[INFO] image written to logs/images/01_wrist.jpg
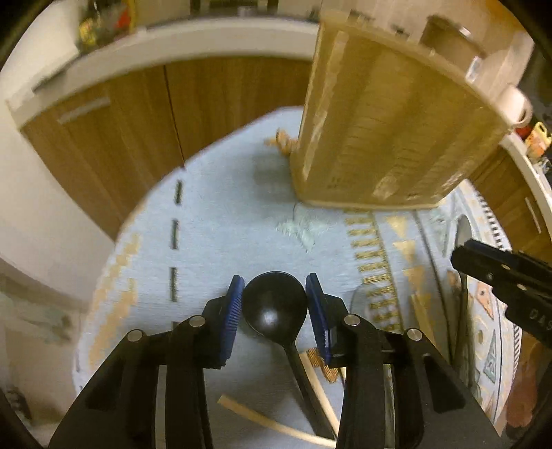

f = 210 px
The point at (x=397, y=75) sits 6.8 cm from the camera.
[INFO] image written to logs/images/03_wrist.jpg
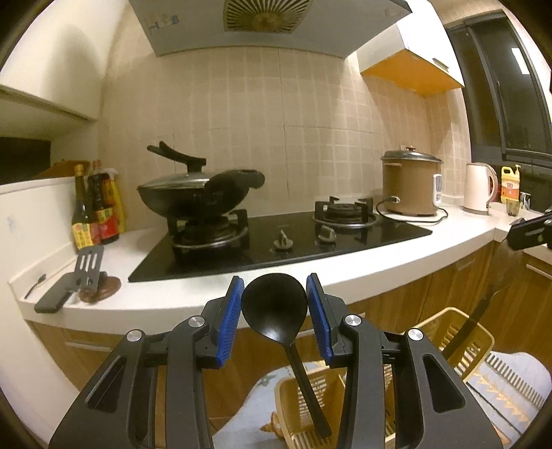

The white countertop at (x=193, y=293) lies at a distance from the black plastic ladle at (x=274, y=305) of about 21.4 cm.
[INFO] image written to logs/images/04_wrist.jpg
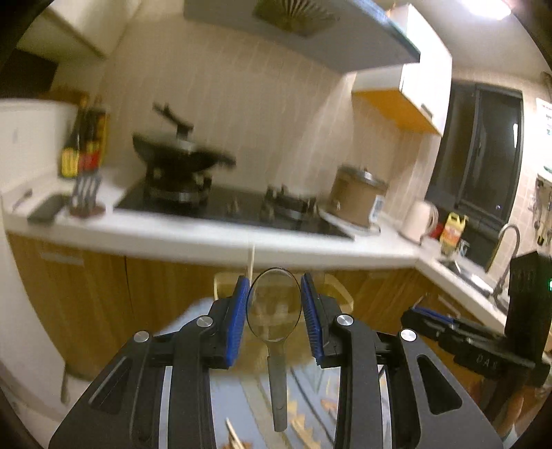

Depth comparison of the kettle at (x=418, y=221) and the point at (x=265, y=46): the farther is the kettle at (x=418, y=221).
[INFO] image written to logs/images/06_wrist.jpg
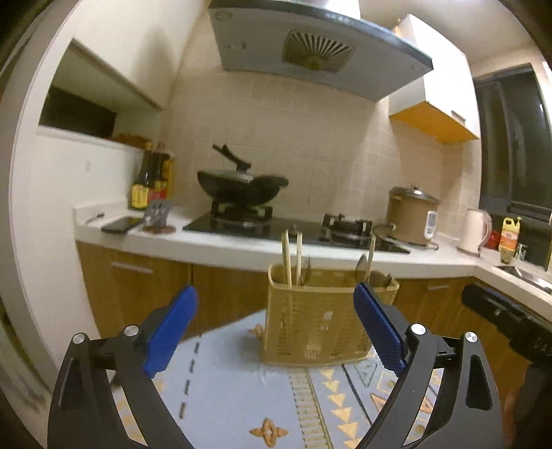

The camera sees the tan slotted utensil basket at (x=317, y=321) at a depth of 25.6 cm.
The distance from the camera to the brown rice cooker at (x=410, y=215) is 78.1 cm.
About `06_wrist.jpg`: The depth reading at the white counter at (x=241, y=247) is 46.3 cm.
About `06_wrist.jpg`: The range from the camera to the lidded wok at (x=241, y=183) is 61.1 cm.
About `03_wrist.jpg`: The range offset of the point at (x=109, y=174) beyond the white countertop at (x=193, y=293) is 31.6 cm.
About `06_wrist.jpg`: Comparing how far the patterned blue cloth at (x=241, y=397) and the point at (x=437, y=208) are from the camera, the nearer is the patterned blue cloth at (x=241, y=397).
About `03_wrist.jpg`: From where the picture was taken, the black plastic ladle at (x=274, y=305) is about 11.7 cm away.
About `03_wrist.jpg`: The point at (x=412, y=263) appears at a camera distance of 33.8 cm.
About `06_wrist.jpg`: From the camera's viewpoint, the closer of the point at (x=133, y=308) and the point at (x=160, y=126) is the point at (x=133, y=308).
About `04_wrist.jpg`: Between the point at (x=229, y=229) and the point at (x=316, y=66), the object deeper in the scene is the point at (x=316, y=66).
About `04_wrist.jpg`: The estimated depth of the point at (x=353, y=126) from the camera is 105.2 cm.
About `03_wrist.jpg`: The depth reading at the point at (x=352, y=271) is 32.8 cm.
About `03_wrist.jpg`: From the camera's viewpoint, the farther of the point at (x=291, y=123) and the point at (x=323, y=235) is the point at (x=291, y=123).
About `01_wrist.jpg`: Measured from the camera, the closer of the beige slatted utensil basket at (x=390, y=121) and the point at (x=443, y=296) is the beige slatted utensil basket at (x=390, y=121).
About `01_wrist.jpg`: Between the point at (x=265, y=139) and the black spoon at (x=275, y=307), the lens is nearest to the black spoon at (x=275, y=307).
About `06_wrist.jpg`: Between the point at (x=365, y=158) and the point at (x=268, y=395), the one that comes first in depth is the point at (x=268, y=395).
